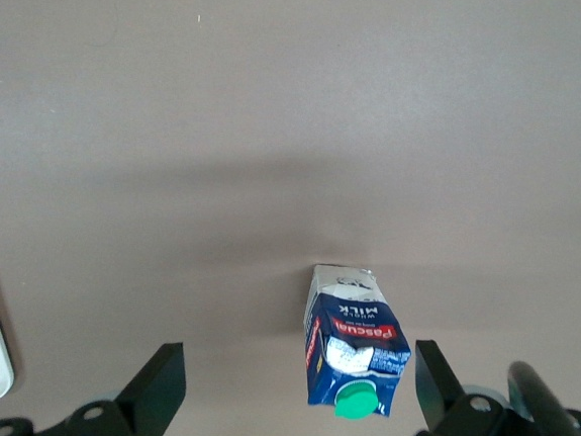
How wide should I open the fingers to get around the green cap seen at (358, 398)? No need to be exact.
-> 3cm.
